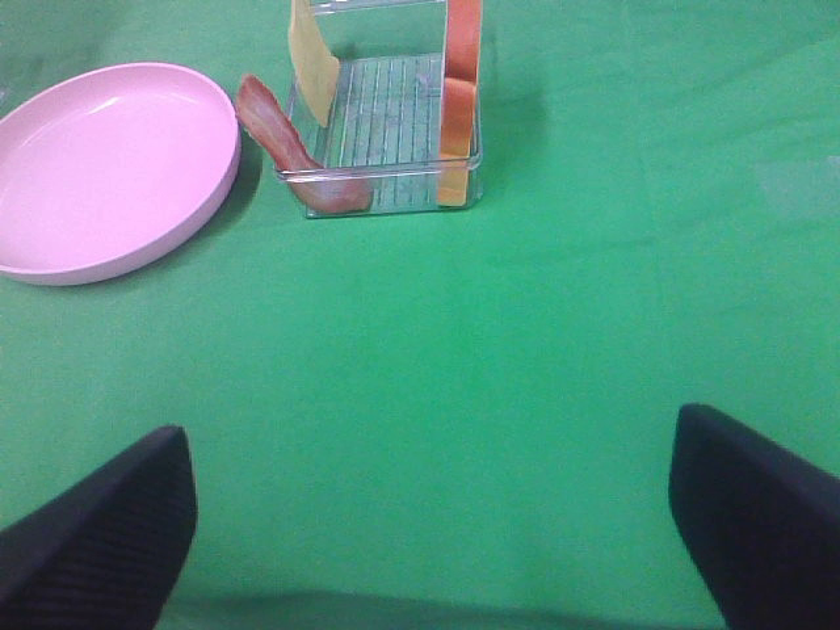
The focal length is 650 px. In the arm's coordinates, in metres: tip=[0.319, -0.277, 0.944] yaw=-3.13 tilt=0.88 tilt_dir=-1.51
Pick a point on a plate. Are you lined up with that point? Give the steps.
Plate: at (121, 156)
Spot straight below the gripper: (436, 584)
Offset right in the picture ≈ -0.226 m
Offset up in the picture ≈ 0.296 m
Picture right, in the arm's axes = (cos(yaw), sin(yaw)) = (cos(-3.13), sin(-3.13)) = (-1.000, -0.012)
Picture up, in the arm's axes = (-sin(yaw), cos(yaw)) = (0.012, -1.000)
Move = offset right · picture right + offset up · picture up = -0.226 · (-1.000, -0.012) + 0.296 · (0.012, -1.000) = (0.230, -0.293) m
Goal = tip + move = (0.319, -0.277) + (0.230, -0.293) = (0.549, -0.570) m
Distance to move = √(0.230² + (-0.293)²) = 0.372 m
Lined up (within 0.02 m)? 0.372 ≥ 0.02, so no
